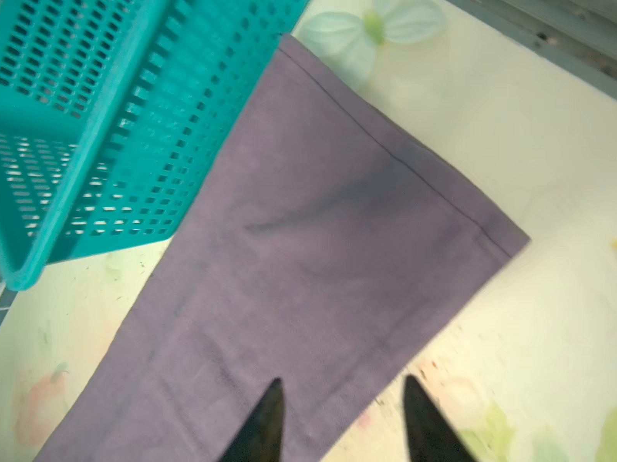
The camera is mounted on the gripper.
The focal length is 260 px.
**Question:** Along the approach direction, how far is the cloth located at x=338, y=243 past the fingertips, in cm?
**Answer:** approximately 11.2 cm

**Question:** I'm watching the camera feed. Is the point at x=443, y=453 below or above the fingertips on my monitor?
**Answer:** below

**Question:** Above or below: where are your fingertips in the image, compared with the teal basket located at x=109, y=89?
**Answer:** below

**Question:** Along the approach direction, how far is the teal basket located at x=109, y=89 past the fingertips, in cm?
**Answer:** approximately 10.4 cm

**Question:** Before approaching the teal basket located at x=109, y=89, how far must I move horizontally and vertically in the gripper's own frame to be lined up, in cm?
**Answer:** left 12.6 cm; up 9.3 cm

